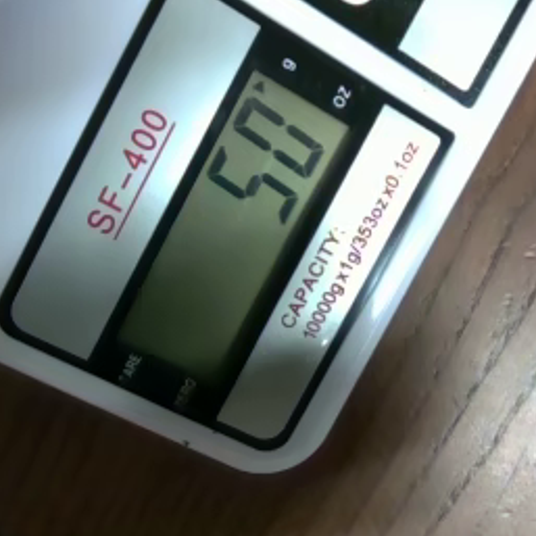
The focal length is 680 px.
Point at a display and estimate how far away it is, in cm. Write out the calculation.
Position in the image: (276, 149)
Opposite edges: (168, 361), (300, 98)
Size in pixels = sqrt((300 - 168)**2 + (361 - 98)**2) = 294 px
Real size ~ 5.3 cm
Depth = focal length * real size / size in pixels = 680 * 5.3 / 294 = 12.3 cm
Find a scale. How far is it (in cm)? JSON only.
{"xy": [140, 192], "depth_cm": 11.7}
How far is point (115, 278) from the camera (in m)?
0.119
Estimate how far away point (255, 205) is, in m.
0.122
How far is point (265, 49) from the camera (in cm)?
11.7
